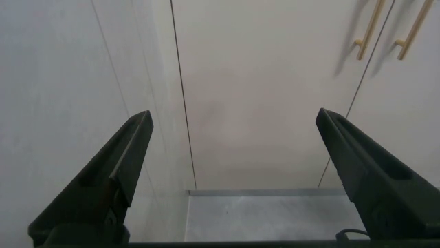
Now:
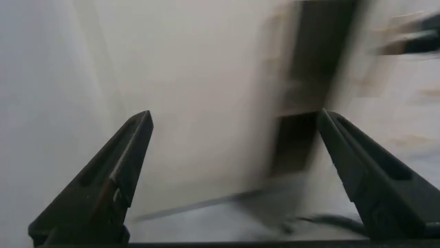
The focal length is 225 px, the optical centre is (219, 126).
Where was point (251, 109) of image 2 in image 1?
[326, 101]
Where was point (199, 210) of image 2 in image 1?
[249, 199]
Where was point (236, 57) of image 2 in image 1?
[320, 39]
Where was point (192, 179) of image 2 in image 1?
[247, 166]
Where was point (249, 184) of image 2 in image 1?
[307, 184]
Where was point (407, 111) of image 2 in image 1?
out of view
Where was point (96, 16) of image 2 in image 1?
out of view
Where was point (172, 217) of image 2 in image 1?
[222, 199]
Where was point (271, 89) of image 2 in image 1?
[355, 80]
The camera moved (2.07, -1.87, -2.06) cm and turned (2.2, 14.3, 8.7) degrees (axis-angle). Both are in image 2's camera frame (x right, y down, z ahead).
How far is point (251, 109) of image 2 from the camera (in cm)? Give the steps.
In image 1: (326, 101)
Lens distortion: small
Without the rotation = (326, 101) rotated by (-2.2, -14.3, -8.7) degrees = (259, 101)
Parallax in x = 259 - 251 = 8 px, too small to triangulate
Depth by eye: about 57.2 cm
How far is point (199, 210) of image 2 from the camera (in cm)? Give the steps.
In image 1: (249, 199)
Lens distortion: small
Without the rotation = (249, 199) rotated by (-2.2, -14.3, -8.7) degrees = (204, 207)
Parallax in x = 204 - 199 = 5 px, too small to triangulate
Depth by eye: about 80.4 cm
